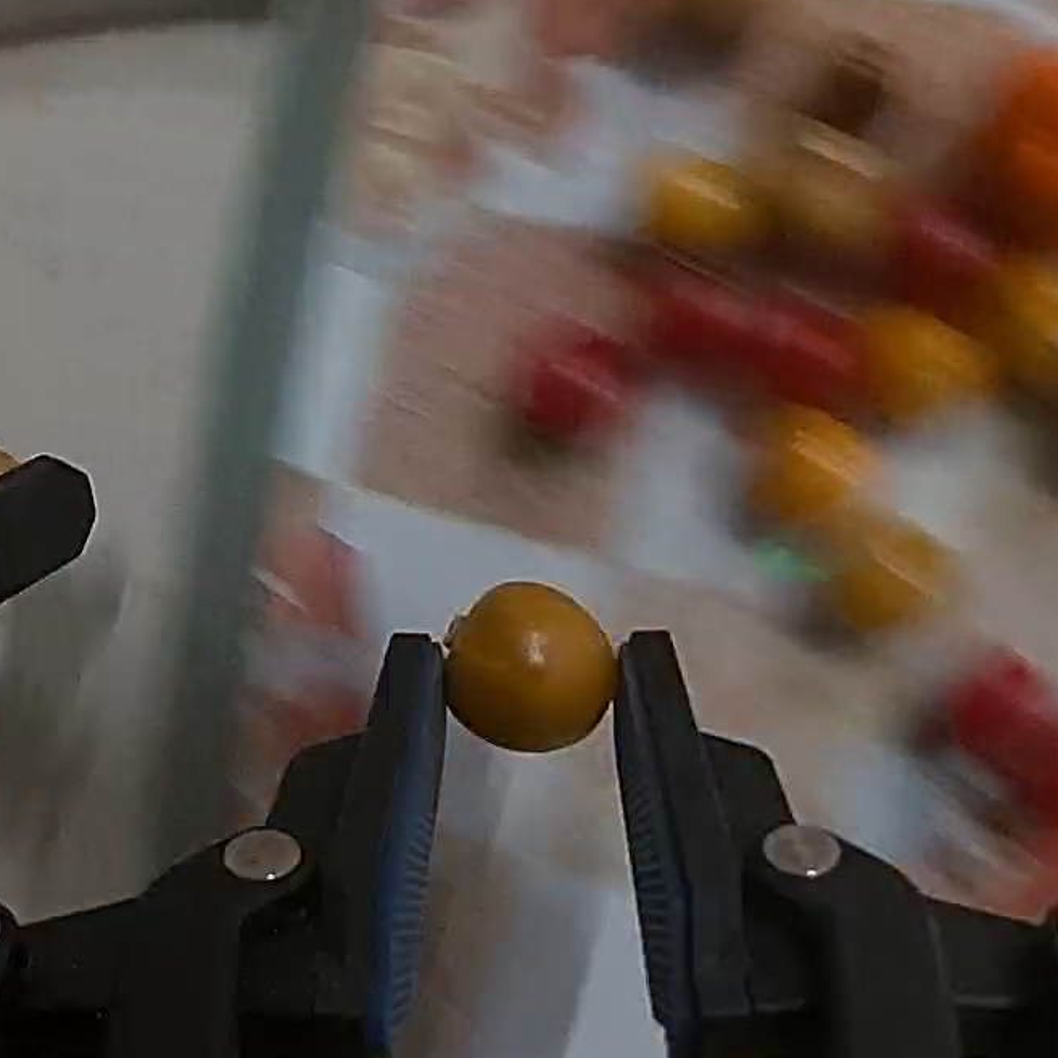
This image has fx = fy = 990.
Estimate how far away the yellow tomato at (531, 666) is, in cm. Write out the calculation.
True size: about 2.1 cm
Opposite edges: (531, 582), (531, 754)
Size in the image = 754 - 582 = 172 px
Distance = focal length * true size / size in the image = 990 * 2.1 / 172 = 12.1 cm
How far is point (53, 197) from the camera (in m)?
0.253
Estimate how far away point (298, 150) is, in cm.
20.2
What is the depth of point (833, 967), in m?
0.061
